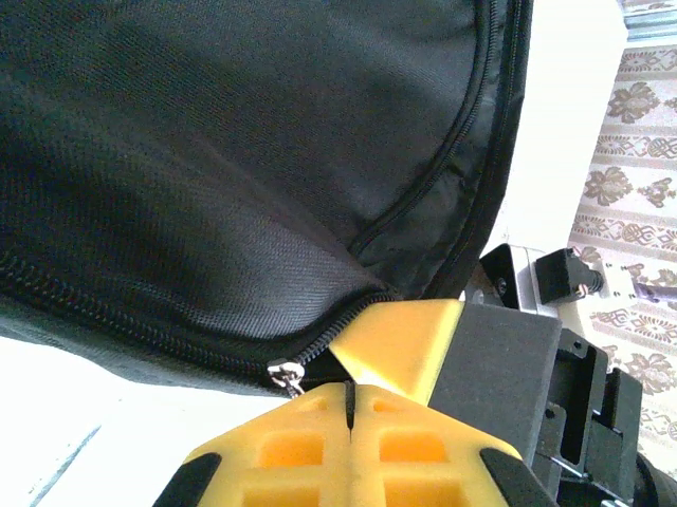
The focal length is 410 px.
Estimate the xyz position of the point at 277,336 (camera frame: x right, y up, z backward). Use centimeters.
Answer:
(-2.1, -2.7, -13.6)

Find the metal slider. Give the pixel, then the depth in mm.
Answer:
(284, 372), 131 mm

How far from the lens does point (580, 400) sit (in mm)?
128

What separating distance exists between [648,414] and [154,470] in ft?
2.391

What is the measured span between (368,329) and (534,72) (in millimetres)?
438

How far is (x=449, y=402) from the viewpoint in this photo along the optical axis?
0.107 meters

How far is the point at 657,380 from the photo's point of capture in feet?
2.087

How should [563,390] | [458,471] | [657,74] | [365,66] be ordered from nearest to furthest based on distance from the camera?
[458,471] < [563,390] < [365,66] < [657,74]

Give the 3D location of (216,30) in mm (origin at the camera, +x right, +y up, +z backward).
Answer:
(-54, 96, -174)

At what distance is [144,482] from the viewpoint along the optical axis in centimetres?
22.6

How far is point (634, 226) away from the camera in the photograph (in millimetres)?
670

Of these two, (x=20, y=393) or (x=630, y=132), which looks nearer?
(x=20, y=393)

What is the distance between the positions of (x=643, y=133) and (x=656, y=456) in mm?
513

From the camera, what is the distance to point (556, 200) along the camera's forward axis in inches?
23.57

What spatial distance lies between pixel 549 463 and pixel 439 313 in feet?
0.164

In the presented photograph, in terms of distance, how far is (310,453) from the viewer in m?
0.073

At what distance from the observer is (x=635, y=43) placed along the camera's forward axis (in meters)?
0.677

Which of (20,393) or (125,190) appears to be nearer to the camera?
(125,190)
